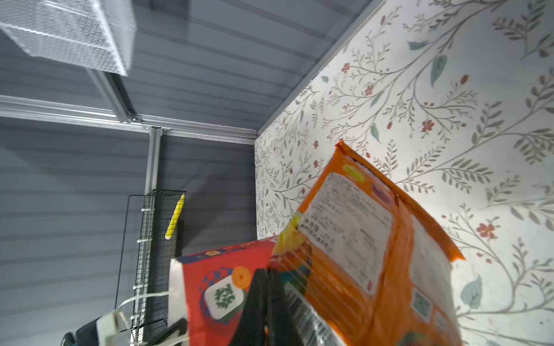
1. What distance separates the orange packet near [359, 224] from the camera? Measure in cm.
Roughly 10.6 cm.
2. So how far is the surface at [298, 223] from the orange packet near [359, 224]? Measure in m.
Close to 0.036 m.
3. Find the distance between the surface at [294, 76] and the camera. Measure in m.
0.503 m.
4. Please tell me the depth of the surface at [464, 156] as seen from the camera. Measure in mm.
199 mm.
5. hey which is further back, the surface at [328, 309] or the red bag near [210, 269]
The farther one is the red bag near [210, 269].
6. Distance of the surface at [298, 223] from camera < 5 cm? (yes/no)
no
